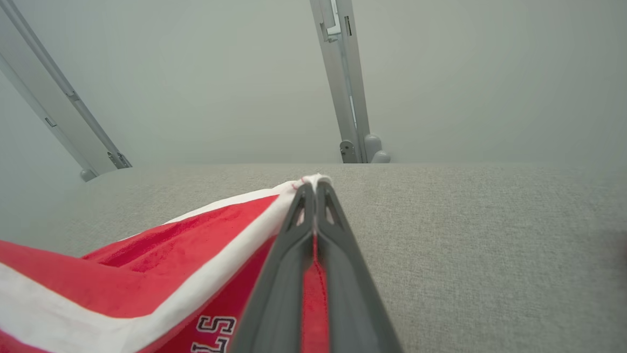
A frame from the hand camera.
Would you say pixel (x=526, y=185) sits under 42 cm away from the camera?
Yes.
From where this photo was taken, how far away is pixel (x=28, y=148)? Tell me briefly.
Its depth is about 69.4 cm.
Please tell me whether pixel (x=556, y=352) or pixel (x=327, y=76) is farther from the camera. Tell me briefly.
Pixel (x=327, y=76) is further.
